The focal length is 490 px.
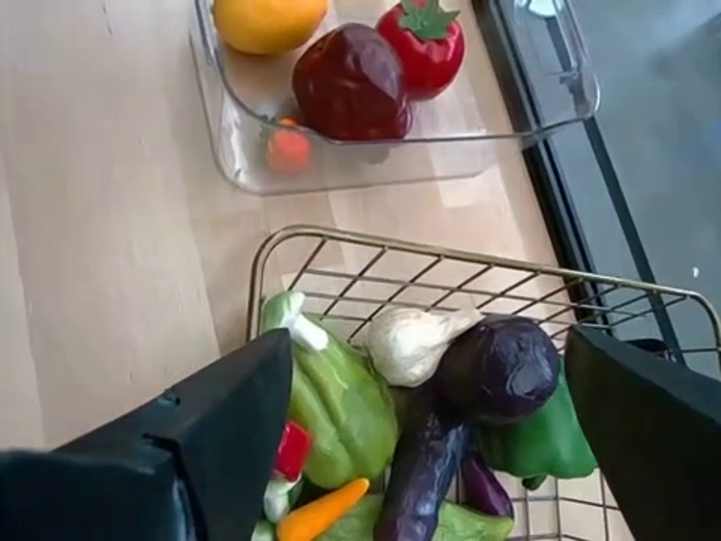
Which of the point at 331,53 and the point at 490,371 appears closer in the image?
the point at 490,371

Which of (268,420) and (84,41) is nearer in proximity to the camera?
(268,420)

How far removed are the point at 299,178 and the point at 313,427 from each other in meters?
0.175

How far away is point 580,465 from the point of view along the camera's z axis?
0.976 ft

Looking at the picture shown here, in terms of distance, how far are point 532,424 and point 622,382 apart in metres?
0.236

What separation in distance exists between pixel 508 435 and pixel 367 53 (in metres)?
0.253

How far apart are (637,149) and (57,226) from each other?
206.0cm

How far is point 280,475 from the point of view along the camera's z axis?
0.245 m

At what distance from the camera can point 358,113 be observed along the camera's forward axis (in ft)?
1.007

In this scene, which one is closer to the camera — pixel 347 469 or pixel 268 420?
pixel 268 420

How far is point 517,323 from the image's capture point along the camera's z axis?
275 mm

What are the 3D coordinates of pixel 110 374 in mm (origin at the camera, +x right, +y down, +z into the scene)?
(-138, 58, 275)

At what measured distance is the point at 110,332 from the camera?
0.918 feet

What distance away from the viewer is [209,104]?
336 millimetres

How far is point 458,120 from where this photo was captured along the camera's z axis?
41.5cm

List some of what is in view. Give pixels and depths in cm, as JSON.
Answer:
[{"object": "eggplant", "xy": [500, 368], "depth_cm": 25.9}, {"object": "red fruit", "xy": [421, 42], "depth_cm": 33.5}, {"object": "carrot", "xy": [319, 510], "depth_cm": 25.6}, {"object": "dark red apple", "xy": [347, 83], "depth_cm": 29.9}]

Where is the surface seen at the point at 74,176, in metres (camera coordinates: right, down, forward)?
(-0.169, -0.056, 0.293)

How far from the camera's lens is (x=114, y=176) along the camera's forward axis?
0.302 m
